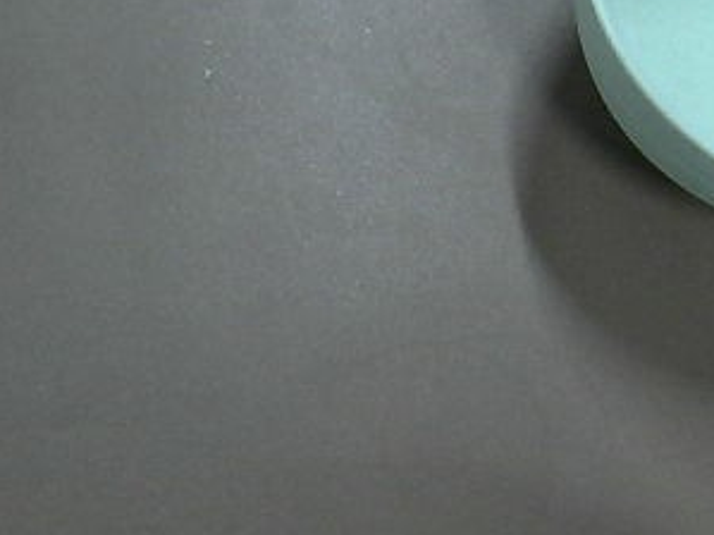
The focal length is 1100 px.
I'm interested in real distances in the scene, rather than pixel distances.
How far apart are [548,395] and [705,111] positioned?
0.283 ft

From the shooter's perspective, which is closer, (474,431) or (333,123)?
(474,431)

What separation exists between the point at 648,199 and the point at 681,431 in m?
0.062

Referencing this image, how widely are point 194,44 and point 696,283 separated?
0.148m

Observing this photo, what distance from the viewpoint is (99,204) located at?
0.289 metres

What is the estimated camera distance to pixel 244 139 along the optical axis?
298mm

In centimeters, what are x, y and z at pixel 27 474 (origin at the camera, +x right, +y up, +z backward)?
(-8.1, -5.1, -26.5)

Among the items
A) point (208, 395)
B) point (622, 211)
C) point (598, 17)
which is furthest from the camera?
point (622, 211)

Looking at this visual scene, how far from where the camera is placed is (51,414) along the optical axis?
271 millimetres

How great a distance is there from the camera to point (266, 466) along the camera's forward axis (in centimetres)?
27.1

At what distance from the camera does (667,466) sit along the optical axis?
278mm

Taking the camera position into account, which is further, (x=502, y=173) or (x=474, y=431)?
(x=502, y=173)

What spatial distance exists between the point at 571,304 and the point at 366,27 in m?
0.095

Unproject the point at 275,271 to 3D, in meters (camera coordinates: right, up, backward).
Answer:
(-0.021, -0.001, -0.287)

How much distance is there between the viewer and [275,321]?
0.928 ft

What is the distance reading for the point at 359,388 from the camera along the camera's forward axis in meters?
0.279

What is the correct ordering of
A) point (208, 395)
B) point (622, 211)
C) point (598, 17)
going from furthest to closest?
point (622, 211)
point (208, 395)
point (598, 17)

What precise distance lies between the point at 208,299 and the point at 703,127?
5.34 inches

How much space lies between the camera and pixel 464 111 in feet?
1.002

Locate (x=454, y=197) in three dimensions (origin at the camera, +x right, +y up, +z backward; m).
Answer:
(0.026, 0.019, -0.297)

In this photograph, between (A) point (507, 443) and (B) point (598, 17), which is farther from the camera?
(A) point (507, 443)

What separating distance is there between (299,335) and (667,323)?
0.309ft

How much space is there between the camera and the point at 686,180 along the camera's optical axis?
26.5 cm
